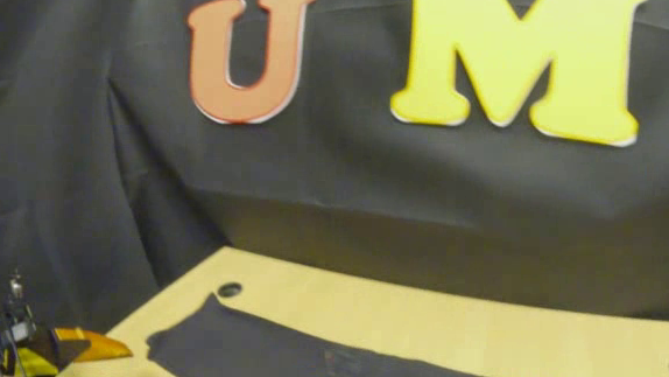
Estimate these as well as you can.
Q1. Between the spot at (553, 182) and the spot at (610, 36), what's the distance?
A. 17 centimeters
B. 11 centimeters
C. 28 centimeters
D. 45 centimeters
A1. C

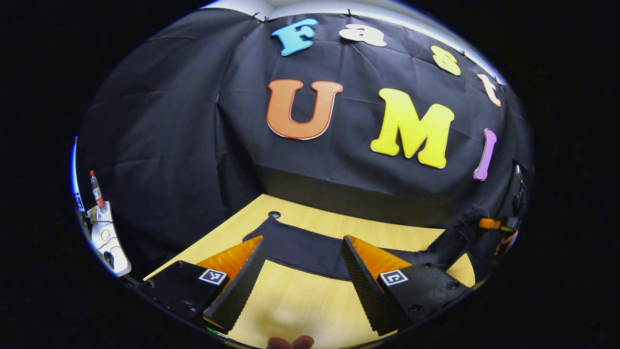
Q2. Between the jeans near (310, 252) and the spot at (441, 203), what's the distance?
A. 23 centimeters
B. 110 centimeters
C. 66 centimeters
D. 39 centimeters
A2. C

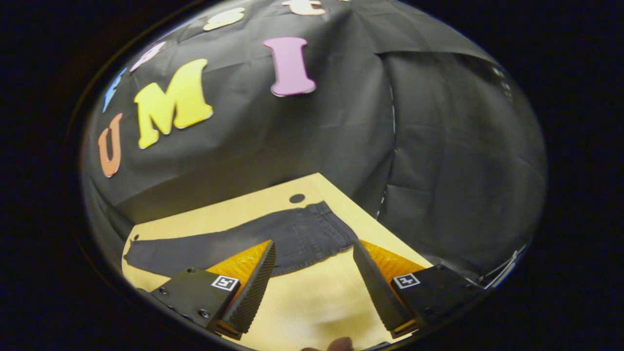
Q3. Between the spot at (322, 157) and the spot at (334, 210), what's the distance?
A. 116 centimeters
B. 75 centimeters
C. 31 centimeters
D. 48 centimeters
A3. C

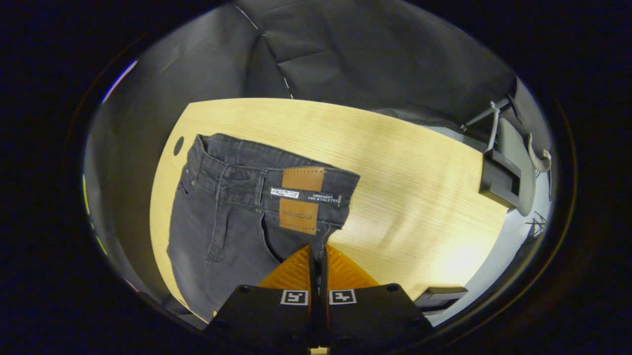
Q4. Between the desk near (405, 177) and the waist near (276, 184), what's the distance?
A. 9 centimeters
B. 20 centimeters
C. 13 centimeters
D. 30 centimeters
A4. C

